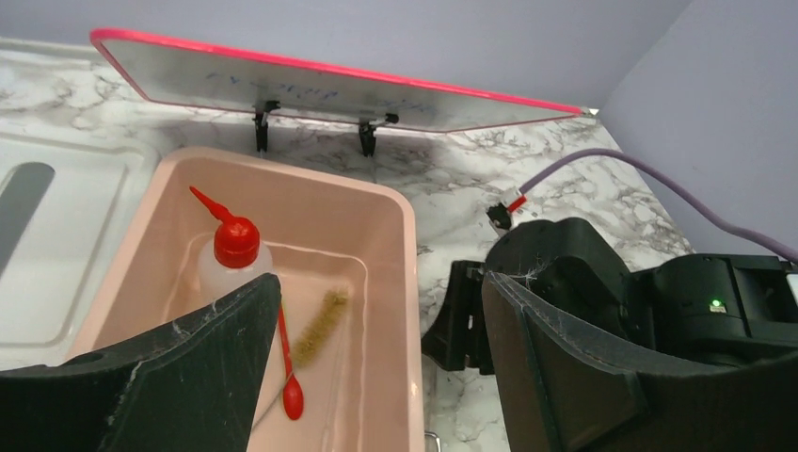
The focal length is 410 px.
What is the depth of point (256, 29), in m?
0.601
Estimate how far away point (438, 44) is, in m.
0.707
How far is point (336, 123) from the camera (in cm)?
63.0
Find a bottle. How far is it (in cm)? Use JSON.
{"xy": [233, 261], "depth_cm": 31.0}
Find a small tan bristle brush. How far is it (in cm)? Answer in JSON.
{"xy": [317, 333], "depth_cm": 42.4}
